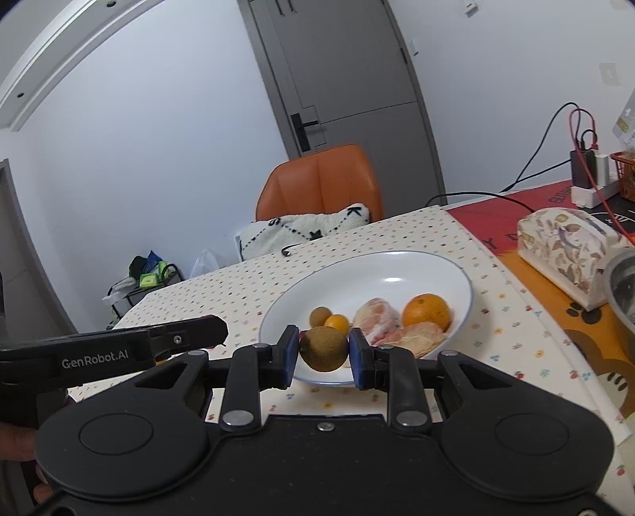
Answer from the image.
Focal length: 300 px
Q1. Which is at less depth: point (307, 301) or the brown fuzzy kiwi at (324, 348)?
A1. Between point (307, 301) and the brown fuzzy kiwi at (324, 348), the one more in the foreground is the brown fuzzy kiwi at (324, 348).

Q2. Is it the case that point (288, 347) lies farther from the camera than point (294, 188)? Return a boolean.
A2. False

Q3. Depth ordering question: point (333, 160) in front of point (353, 95) relative to the camera? Return a boolean.
A3. True

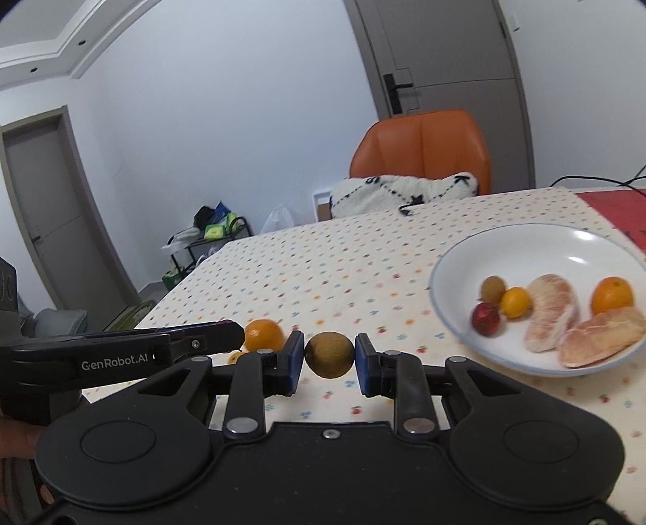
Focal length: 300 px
Q4. Which is at less depth: the brown kiwi at (329, 354) or point (120, 156)?
A4. Between the brown kiwi at (329, 354) and point (120, 156), the one more in the foreground is the brown kiwi at (329, 354).

Q5. Is it the case that point (365, 355) lies farther from the camera than point (530, 162)? Return a boolean.
A5. False

Q6. Depth ordering question: point (414, 301) in front of point (448, 385) relative to the camera? Return a boolean.
A6. False

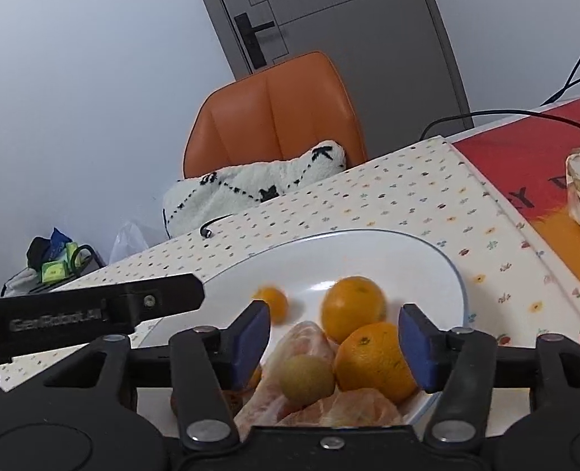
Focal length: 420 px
Q7. Which is at less depth: point (209, 335) or the small greenish-brown round fruit at (307, 376)?
A7. Between point (209, 335) and the small greenish-brown round fruit at (307, 376), the one more in the foreground is point (209, 335).

Q8. Is it the case that point (550, 46) lies farther from the camera than point (303, 210)? Return a boolean.
A8. True

Q9. Depth ordering question: point (551, 387) in front of point (303, 30) relative to the camera? Return a boolean.
A9. True

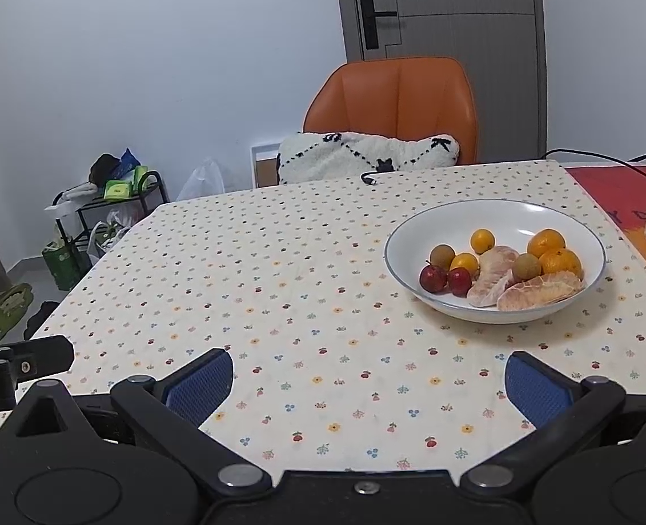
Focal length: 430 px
Q10. Which is at less depth: the white bowl at (412, 240) or the orange chair at (398, 108)?
A10. Between the white bowl at (412, 240) and the orange chair at (398, 108), the one more in the foreground is the white bowl.

Q11. Is it the case that point (425, 113) lies farther from the camera than point (432, 258)? Return a boolean.
A11. True

Q12. Depth ordering question: point (158, 429) in front of point (414, 107) relative to the camera? Return a boolean.
A12. True

